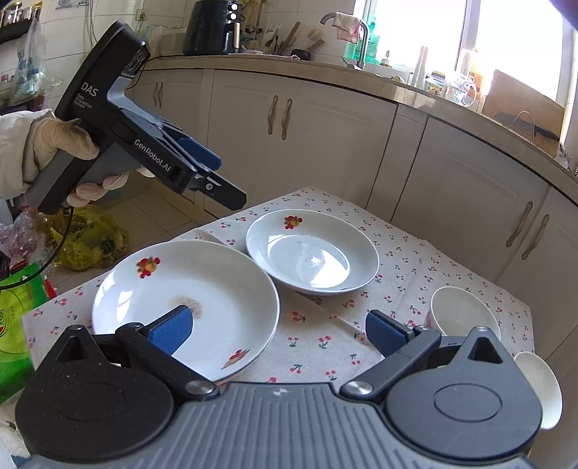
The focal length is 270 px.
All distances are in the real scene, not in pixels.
What's the as-the-crow-flies distance from the spot at pixel <124, 205> to the spot at pixel <421, 202>?
About 154.7 cm.
How far away from the viewer does the spot at pixel <263, 277> sit?
Depth: 27.6 cm.
Range to the spot at pixel <211, 72>?
Maybe 93.0 cm.
I want to know how far the spot at pixel <437, 191> is from the spot at pixel <263, 277>.
It comes to 59.3 cm.
Is the distance from the camera to the spot at pixel <334, 171> smaller than the distance from the camera to the spot at pixel <87, 343>?
nope
